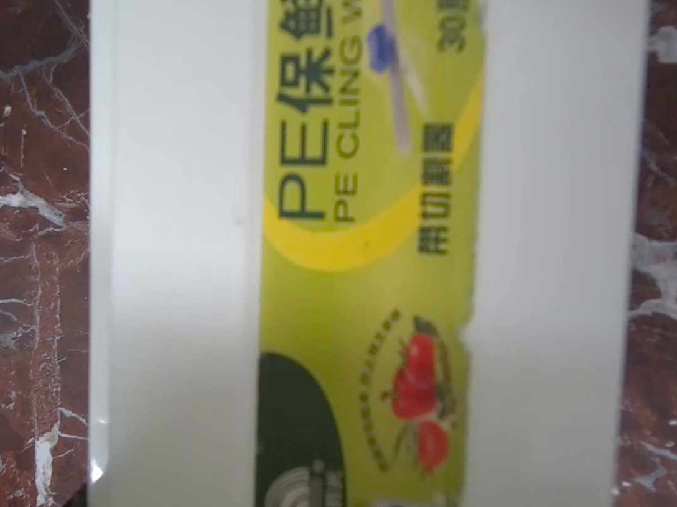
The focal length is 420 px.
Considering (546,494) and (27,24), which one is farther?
(27,24)

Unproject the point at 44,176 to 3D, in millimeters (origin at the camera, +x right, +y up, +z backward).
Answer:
(-136, 33, -181)

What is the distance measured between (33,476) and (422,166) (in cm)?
24.3

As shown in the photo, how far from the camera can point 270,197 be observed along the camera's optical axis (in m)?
0.06

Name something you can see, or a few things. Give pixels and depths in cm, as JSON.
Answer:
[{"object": "yellow-green label", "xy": [365, 207], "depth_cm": 6.2}]

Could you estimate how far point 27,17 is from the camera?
0.578 ft

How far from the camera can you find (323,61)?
6.1 cm

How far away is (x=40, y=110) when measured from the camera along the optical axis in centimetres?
17.9

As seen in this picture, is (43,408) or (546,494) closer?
(546,494)

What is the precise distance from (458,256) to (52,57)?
7.91 inches

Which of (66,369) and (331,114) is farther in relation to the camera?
(66,369)

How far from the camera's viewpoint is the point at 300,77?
0.06m

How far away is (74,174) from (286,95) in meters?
0.16

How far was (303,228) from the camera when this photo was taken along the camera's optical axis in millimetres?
62

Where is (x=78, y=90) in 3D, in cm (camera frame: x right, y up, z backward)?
(-11.5, 6.7, -17.5)

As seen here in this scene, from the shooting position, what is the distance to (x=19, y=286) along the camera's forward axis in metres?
0.19

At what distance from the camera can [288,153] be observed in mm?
62

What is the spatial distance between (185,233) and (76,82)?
0.16 meters
